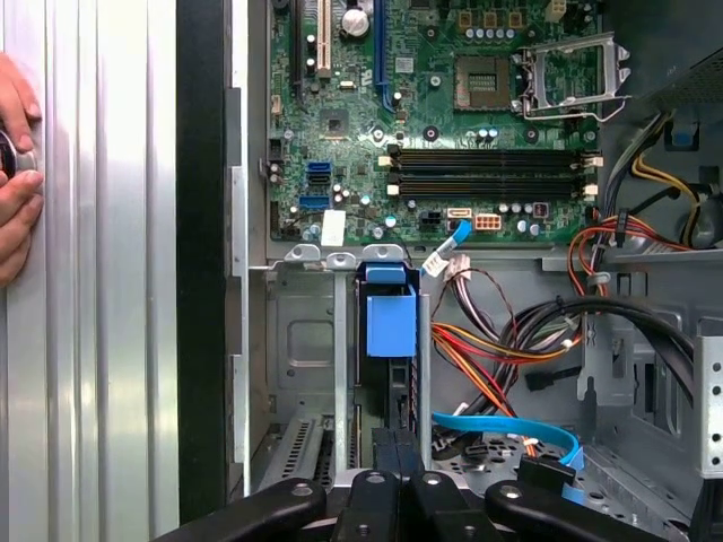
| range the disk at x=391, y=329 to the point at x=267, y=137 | 20 centimeters. |
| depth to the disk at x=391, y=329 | 19 centimeters. |
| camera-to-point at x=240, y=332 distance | 18 centimeters. |
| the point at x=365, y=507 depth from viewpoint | 10 centimeters. |
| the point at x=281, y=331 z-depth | 35 centimeters. |
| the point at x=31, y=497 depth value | 35 centimeters. |
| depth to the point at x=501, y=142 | 33 centimeters. |
